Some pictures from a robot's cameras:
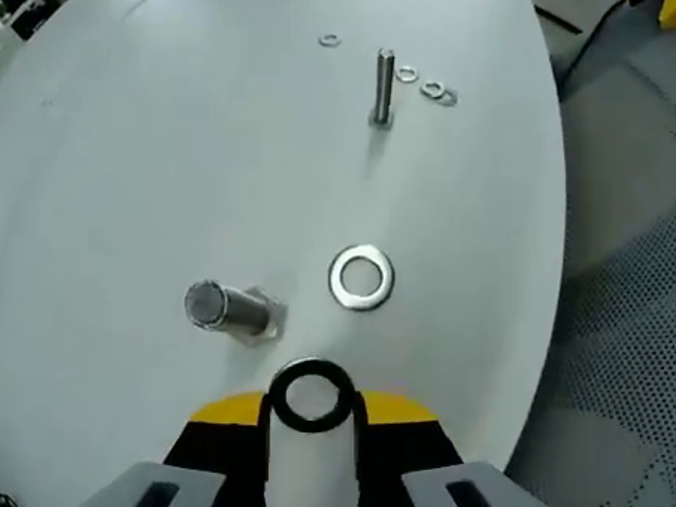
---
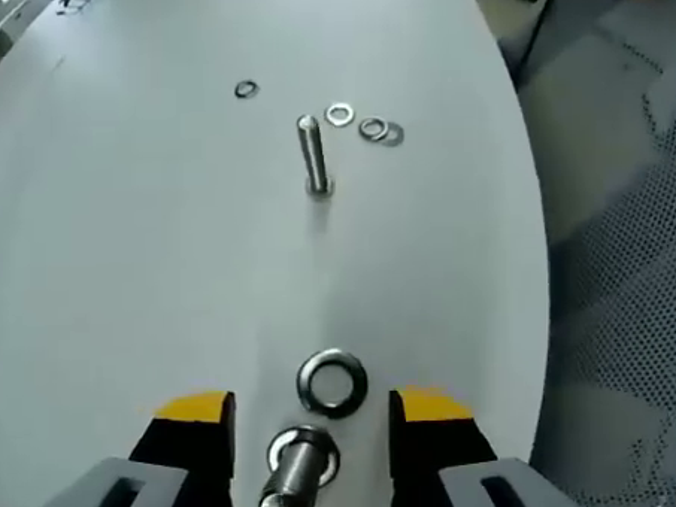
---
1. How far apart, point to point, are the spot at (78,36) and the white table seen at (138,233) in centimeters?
47.5 centimetres
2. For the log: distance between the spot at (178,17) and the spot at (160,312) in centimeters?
34.2 centimetres
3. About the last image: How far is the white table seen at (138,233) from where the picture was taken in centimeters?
18.4 centimetres
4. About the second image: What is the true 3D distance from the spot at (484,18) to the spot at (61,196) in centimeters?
44.6 centimetres
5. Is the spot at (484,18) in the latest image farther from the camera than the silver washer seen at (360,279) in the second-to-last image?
yep
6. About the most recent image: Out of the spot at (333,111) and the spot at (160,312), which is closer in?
the spot at (160,312)
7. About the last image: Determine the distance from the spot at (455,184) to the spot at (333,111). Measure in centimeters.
9.5 centimetres
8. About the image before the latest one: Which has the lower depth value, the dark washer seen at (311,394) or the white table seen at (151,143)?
the dark washer
